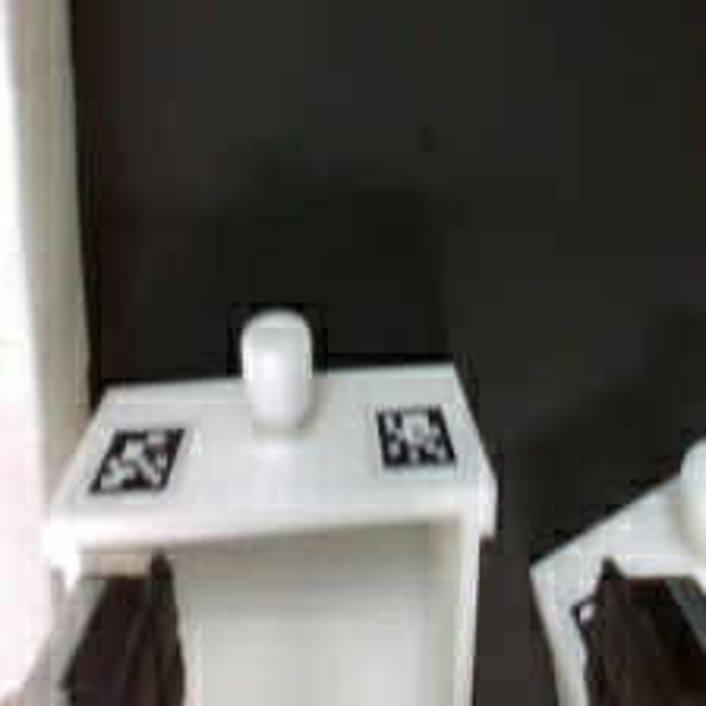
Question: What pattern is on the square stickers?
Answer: Black and white blocky code pattern

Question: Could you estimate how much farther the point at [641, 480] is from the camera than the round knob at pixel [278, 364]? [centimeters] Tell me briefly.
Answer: 5 cm.

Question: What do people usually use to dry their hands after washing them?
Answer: A towel

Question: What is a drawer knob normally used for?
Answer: It is gripped to pull a drawer open or push it shut.

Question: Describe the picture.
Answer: A gripper is held above a white, box-like drawer with a knob and two square markers, with part of a similar white object to the right on a dark surface.

